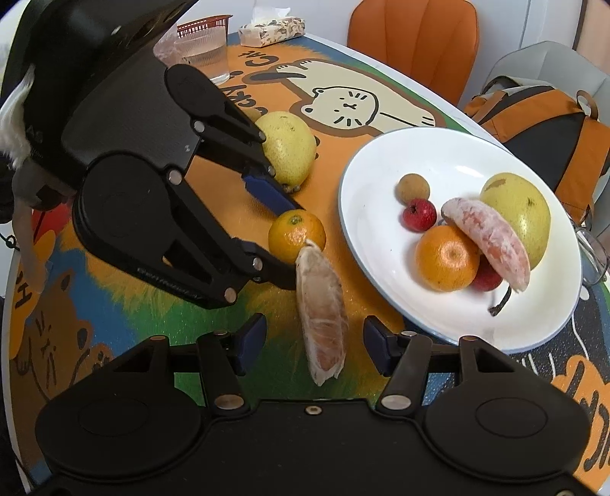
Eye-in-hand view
Query: In this picture, how far from the camera is the loose pomelo wedge at <322, 309>? Report lengths in inches. A rough figure will do. Number only.
Result: 6
Query: What's the range from the camera to the spot at <344, 131>? Report lengths in inches. A rough figure will do. Number only.
Result: 12
Query: Judging from the image, how far is the loose pomelo wedge at <322, 309> from the spot at <469, 194>? Report lengths in inches. A rough figure will do. Number only.
Result: 7
Query: Less than 4 inches between the lens and the spot at <321, 264>?
Result: Nope
